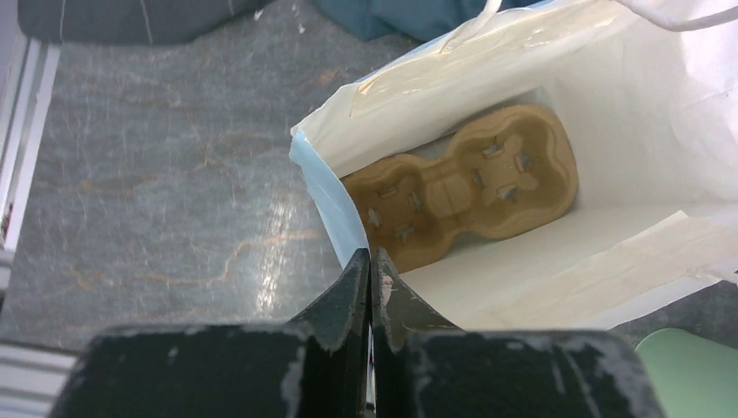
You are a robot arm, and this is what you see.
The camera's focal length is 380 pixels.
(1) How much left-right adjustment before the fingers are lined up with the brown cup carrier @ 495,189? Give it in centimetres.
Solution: 9.7 centimetres to the right
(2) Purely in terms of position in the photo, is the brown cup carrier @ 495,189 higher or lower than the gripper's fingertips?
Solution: higher
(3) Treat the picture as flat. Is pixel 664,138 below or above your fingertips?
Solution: above
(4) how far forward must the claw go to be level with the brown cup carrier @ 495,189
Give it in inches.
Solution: 4.7 inches
